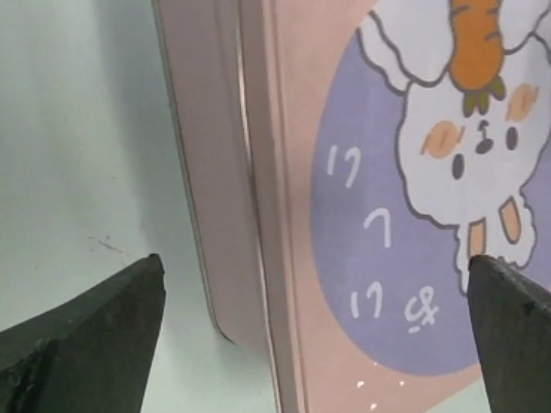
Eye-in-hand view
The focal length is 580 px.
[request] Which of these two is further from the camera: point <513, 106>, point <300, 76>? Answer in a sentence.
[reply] That's point <513, 106>.
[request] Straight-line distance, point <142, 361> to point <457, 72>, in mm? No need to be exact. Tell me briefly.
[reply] About 137 mm, straight-line.
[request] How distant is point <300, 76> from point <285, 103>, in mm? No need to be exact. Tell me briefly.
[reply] Estimated: 9 mm.
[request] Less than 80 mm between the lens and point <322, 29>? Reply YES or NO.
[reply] NO.
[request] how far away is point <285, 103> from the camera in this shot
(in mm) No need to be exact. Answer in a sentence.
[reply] Point <285, 103> sits about 160 mm away.
